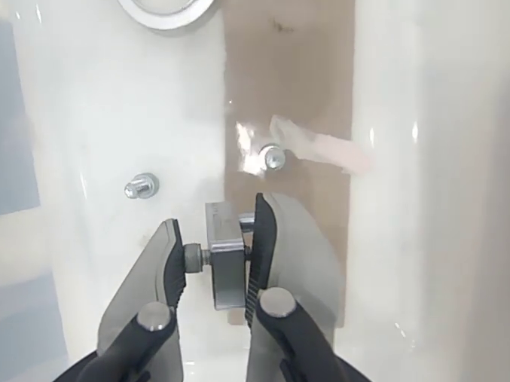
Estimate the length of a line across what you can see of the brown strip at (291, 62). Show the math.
Physical size ≈ 5.7 cm
Edge pixels: (226, 65), (352, 61)
Size in pixels = √((352 − 226)² + (65 − 61)²) = 126 px
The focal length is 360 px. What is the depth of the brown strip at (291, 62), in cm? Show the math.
Distance from the camera = focal length × physical size ÷ size in pixels = 360 × 5.7 ÷ 126 = 16.3 cm
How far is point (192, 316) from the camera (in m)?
0.205
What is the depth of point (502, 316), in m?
0.180
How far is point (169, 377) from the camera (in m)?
0.090
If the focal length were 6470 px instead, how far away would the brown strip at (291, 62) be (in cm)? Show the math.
Distance from the camera = focal length × physical size ÷ size in pixels = 6470 × 5.7 ÷ 126 = 292.7 cm
